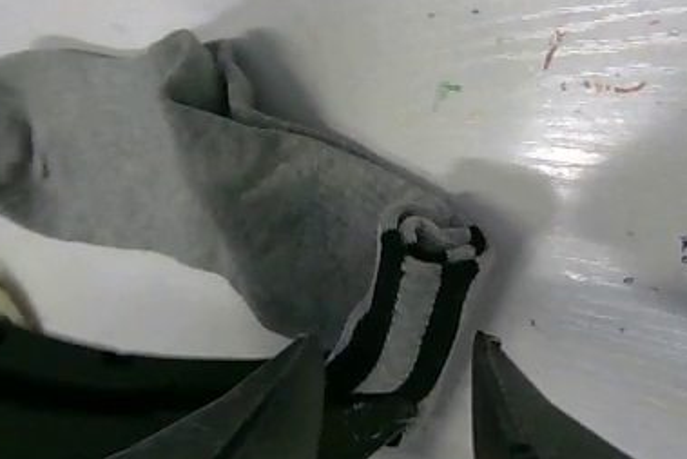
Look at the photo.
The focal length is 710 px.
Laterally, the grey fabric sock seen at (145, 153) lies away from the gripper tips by 91 mm to the left.
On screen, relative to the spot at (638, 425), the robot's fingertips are higher.
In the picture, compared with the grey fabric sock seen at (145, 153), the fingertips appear lower.
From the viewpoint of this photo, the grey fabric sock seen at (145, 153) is 248 mm away.
